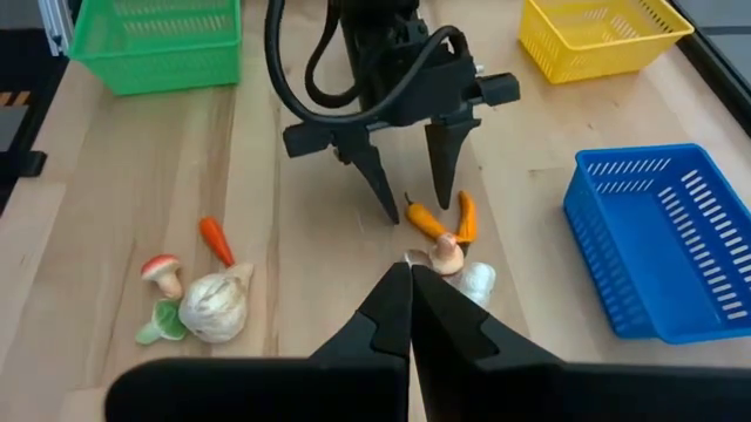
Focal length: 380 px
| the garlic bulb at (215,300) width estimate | 1.5 inches |
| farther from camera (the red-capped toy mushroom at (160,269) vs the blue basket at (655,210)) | the blue basket |
